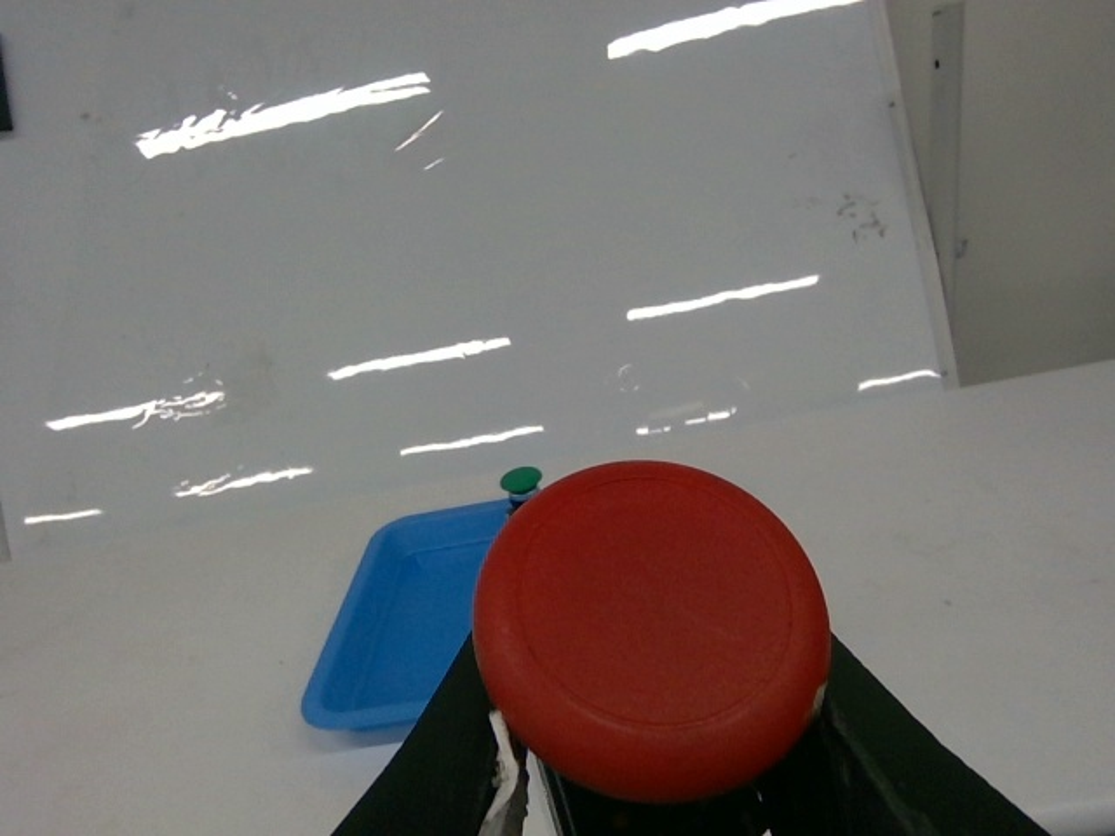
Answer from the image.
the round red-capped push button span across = 3.5 centimetres
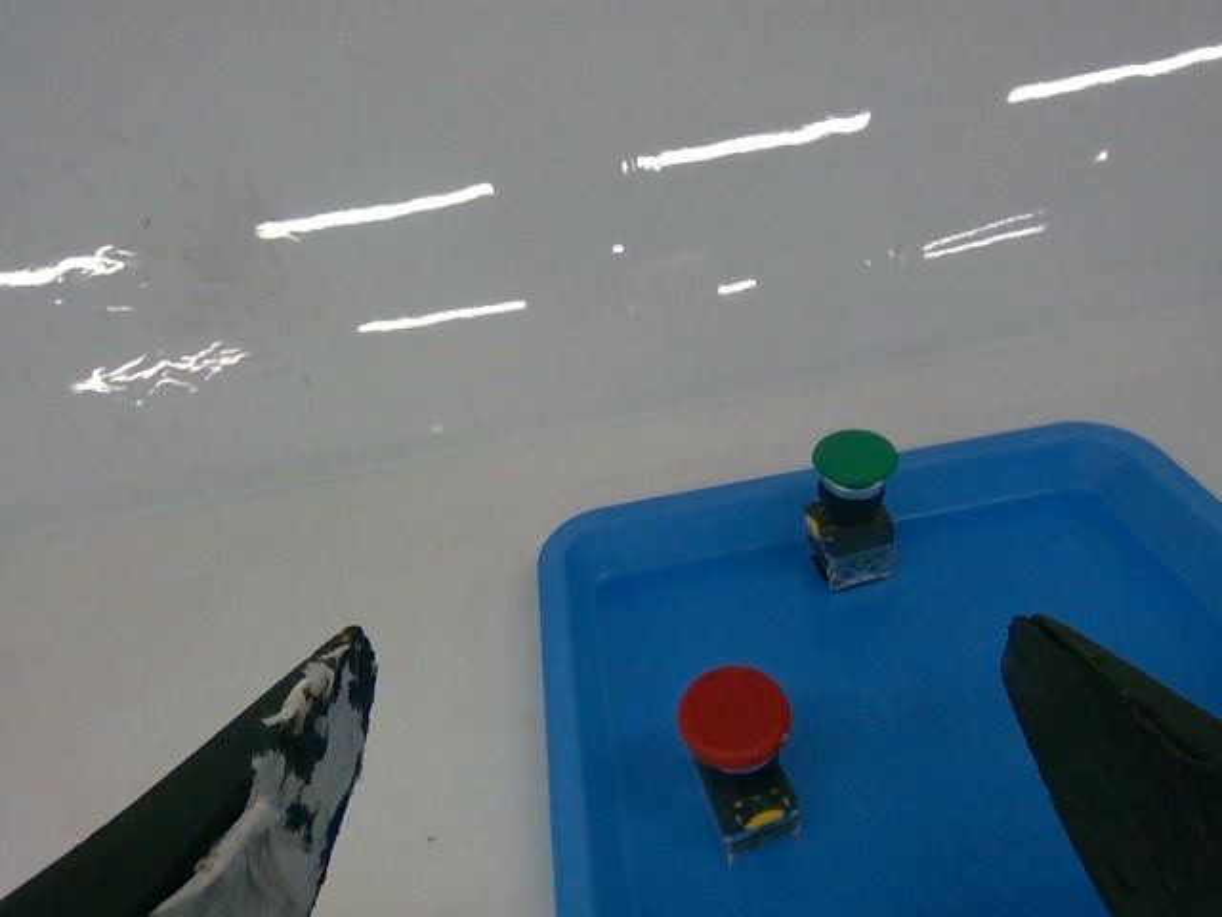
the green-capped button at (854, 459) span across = 3.9 centimetres
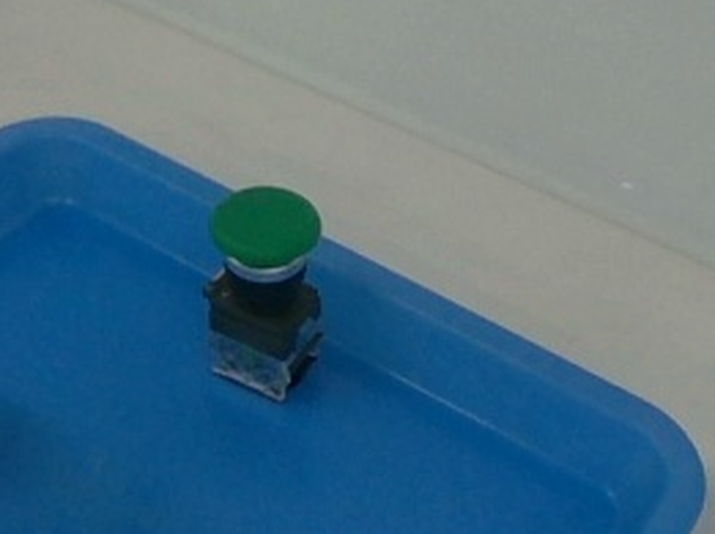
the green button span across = 3.6 centimetres
